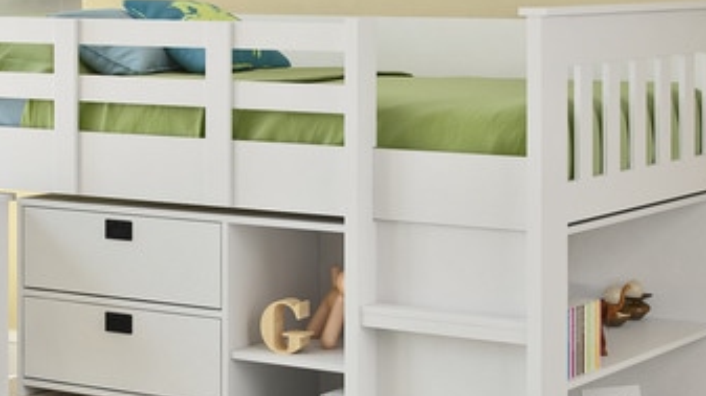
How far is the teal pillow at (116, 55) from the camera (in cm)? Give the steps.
Opposite edges: (60, 15), (171, 70)
Real size ≈ 24.2 cm
Apparent size = √((171 − 60)² + (70 − 15)²) = 124 px
Focal length ≈ 1910 px
Distance = focal length × real size / apparent size = 1910 × 24.2 / 124 = 372.8 cm
